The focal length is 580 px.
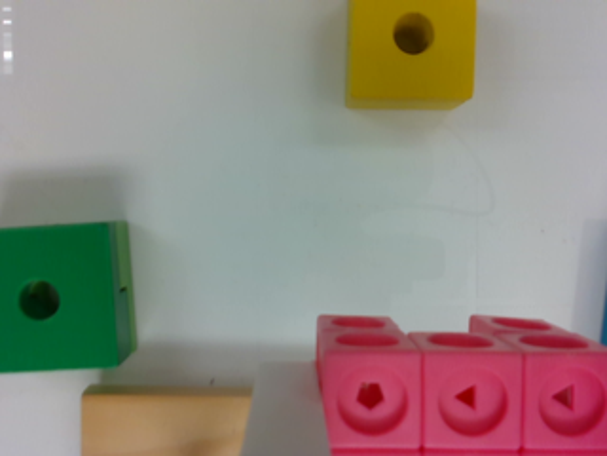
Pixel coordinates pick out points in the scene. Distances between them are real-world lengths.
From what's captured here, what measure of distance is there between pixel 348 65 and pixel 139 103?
0.308 ft

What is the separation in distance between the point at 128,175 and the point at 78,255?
0.045 m

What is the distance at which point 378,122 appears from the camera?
0.864 ft

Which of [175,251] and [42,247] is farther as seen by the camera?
[175,251]

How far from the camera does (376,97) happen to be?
0.779ft

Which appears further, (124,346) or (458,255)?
(458,255)

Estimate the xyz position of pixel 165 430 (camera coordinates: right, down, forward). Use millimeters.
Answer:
(-59, 86, 249)

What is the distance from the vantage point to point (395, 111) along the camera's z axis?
0.863ft

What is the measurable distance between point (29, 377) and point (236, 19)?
186 mm

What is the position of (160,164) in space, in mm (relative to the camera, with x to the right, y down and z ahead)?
(-65, -28, 262)

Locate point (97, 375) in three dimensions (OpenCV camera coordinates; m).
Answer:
(-0.094, 0.067, 0.267)

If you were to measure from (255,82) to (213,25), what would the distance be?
0.030 metres

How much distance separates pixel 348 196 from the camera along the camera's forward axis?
0.265 m

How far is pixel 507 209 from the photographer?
0.267 metres

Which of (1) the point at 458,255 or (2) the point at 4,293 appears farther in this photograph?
(1) the point at 458,255

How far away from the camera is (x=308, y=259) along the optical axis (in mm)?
266

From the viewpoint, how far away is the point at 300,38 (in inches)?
10.24

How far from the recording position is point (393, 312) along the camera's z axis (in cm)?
26.9

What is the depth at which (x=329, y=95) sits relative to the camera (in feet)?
0.859

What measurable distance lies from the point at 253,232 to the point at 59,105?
102 millimetres

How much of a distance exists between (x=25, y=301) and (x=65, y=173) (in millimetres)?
58
